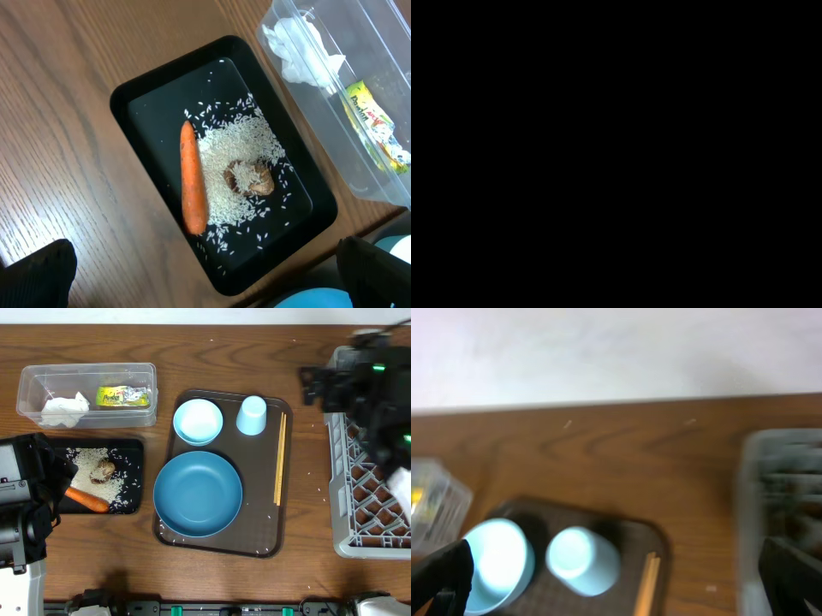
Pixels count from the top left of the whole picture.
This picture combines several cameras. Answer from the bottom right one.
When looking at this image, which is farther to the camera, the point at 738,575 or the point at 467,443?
the point at 467,443

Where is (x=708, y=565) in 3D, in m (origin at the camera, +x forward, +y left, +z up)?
(0.346, -0.115, -0.130)

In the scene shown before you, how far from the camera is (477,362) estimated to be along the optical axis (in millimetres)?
502

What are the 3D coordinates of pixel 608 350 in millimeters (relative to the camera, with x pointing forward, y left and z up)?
(430, 11, 174)

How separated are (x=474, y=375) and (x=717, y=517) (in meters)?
0.50

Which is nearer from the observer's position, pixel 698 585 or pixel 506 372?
pixel 698 585

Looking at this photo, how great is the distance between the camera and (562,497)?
17.79 inches

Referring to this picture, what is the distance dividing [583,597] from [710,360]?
1.249 ft

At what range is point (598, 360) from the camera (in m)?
0.45

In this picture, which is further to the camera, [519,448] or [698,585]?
[519,448]

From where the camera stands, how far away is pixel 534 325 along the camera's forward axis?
41.5 cm

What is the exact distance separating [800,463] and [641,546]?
0.23 meters

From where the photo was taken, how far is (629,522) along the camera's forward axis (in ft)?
1.31

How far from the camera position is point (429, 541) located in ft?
1.33

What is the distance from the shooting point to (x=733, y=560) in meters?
0.34

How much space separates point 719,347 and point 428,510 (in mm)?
478

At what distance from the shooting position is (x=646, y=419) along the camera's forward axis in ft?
1.61
